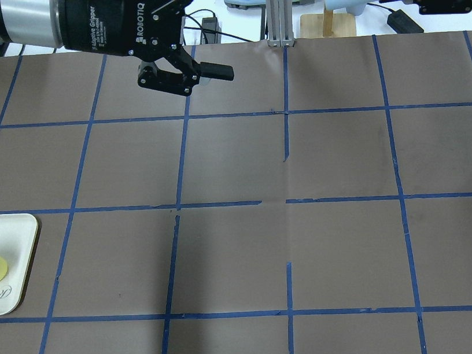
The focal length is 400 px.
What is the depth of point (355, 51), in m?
1.05
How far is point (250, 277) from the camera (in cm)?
82.1
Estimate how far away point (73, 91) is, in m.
1.04
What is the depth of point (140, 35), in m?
0.41
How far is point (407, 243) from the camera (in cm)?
83.1
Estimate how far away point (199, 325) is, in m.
0.78
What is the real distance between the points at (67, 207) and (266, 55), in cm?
61.2
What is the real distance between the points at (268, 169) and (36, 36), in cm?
59.0
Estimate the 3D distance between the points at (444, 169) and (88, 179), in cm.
81.2
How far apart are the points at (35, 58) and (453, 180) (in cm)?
113.2
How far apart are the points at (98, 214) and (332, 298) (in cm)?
54.4
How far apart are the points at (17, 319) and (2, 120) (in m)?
0.53
